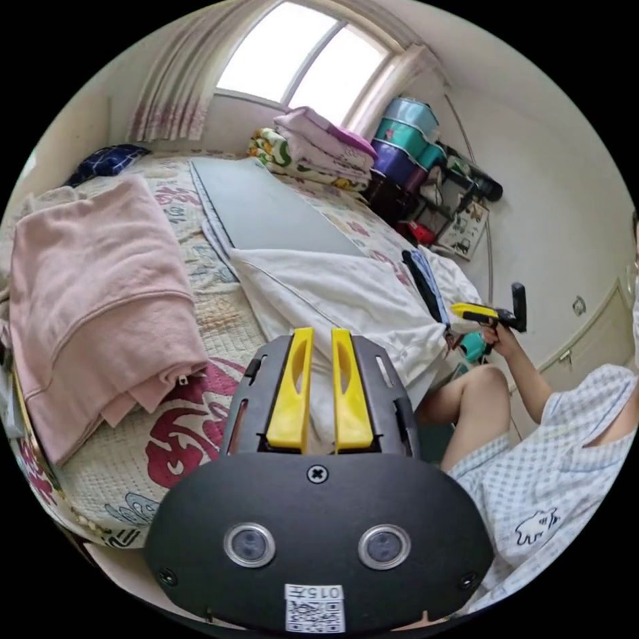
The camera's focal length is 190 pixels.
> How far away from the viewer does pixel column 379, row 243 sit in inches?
about 43.9 inches
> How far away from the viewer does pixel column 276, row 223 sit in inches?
about 25.8 inches
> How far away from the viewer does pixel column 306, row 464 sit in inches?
about 1.9 inches
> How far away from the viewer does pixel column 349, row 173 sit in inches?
about 59.6 inches
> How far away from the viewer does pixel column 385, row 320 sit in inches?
about 21.5 inches
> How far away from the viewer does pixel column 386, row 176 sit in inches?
about 74.7 inches
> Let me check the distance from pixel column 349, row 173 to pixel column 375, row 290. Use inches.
about 63.4 inches
